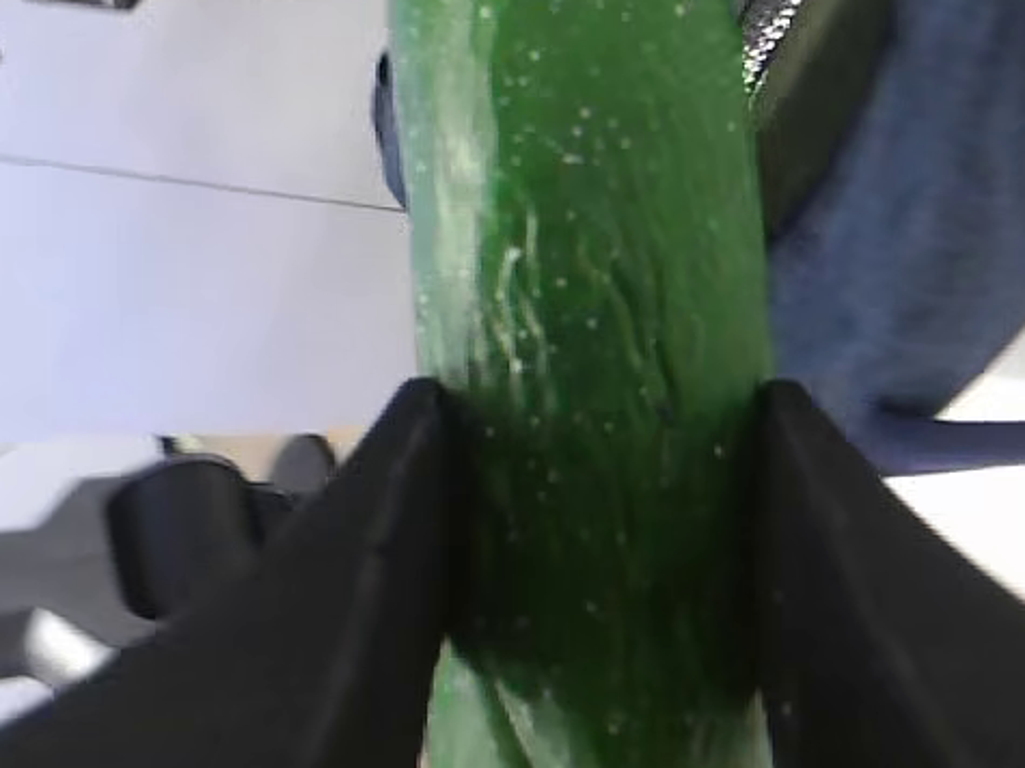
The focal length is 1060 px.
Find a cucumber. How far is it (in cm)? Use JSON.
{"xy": [572, 102], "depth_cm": 10.2}
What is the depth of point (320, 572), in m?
0.080
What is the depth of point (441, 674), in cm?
10.5
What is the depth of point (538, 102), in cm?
10.2
